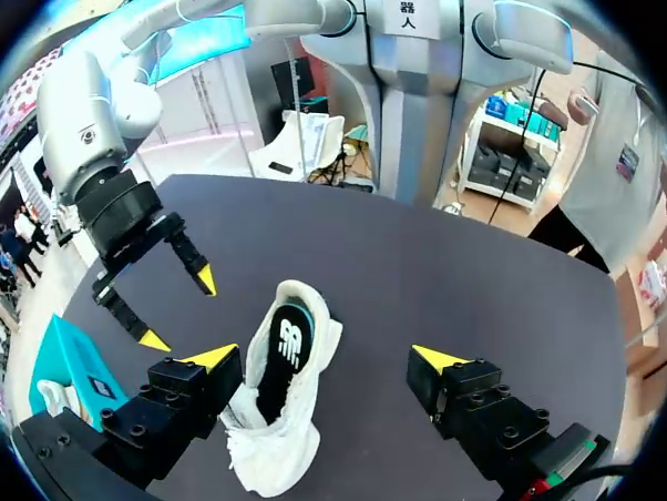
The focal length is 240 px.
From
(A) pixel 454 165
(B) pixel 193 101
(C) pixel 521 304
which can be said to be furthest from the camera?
(B) pixel 193 101

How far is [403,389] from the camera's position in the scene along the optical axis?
0.27 metres

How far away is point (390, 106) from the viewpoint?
62.0 centimetres

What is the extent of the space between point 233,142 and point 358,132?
181.2 centimetres

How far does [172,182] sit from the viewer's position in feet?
2.39

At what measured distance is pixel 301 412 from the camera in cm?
19.4

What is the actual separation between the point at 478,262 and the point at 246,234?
1.597 feet

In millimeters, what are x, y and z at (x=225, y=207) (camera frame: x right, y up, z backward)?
(-282, 114, -564)

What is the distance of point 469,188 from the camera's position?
68.18 inches

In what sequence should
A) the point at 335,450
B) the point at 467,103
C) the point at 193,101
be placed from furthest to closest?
the point at 193,101
the point at 467,103
the point at 335,450

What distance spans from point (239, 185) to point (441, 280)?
0.57 meters

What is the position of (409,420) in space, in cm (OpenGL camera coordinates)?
(10.5, -22.7, -24.3)

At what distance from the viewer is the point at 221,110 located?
2710 mm

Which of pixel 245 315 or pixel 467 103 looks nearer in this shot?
pixel 245 315

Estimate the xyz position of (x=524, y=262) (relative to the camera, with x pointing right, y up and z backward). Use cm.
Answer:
(41.6, -2.0, -38.4)

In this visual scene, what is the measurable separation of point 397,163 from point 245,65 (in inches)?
58.67

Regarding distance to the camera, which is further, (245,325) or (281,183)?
(281,183)

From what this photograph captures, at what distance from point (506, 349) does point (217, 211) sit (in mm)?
705

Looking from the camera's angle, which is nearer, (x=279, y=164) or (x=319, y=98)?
(x=279, y=164)

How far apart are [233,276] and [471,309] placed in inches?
17.16

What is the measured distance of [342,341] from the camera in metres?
0.33

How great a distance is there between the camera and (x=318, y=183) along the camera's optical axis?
5.502 feet

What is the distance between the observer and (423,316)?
342mm
